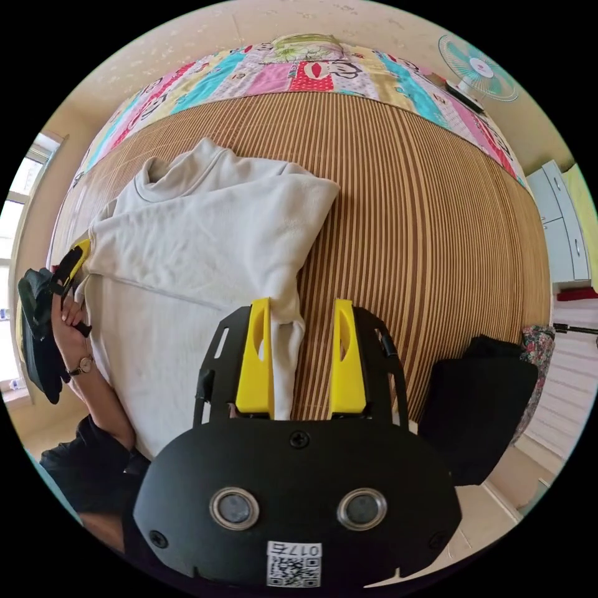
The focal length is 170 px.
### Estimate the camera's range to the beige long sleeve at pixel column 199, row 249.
It's roughly 27.3 centimeters from the lens.

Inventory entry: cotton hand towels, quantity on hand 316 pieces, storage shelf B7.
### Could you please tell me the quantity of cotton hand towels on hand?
There are 316 pieces on hand.

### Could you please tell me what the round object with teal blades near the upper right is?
An electric fan

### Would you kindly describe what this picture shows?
A fisheye view shows a pale sweatshirt being handled on a striped mat, with a black and yellow gripper in front and a person's arm at the left.

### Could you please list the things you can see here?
In view are a pale sweatshirt, a brown striped mat, a colorful patchwork cloth, a fan, dark folded fabric, a black and yellow gripper, and a person's arm wearing a watch.

